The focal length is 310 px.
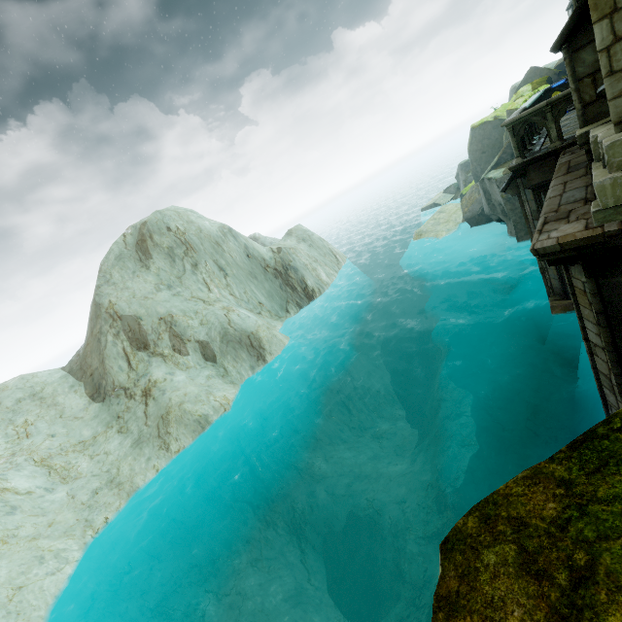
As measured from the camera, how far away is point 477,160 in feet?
85.4

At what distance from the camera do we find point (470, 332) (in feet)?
64.0

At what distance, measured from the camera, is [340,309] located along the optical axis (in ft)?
98.3

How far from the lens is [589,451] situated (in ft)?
8.82

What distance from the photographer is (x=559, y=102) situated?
8750mm

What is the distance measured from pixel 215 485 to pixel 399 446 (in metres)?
10.8

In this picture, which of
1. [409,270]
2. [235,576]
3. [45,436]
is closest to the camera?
[235,576]

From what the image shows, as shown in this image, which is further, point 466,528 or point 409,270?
point 409,270

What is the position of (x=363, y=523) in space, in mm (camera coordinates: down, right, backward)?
(10007, 2496, -14656)

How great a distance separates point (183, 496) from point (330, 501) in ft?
24.5

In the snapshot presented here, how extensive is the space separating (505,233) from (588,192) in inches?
730

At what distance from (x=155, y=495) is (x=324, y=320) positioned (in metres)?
18.0

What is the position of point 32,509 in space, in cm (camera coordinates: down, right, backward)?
(909, -1273, -1422)

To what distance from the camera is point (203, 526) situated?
15.0 meters

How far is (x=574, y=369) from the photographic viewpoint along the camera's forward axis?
13688 mm

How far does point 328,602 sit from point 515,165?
19186 millimetres

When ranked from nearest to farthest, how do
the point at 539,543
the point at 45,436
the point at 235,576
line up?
the point at 539,543 → the point at 235,576 → the point at 45,436

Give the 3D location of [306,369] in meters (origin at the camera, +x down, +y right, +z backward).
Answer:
(4.30, -0.32, -22.75)

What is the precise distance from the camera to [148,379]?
64.0 feet

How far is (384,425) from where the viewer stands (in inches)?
875

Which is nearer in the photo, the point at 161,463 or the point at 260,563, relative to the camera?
the point at 260,563

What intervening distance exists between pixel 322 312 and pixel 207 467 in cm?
1635

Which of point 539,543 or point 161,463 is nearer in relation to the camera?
point 539,543
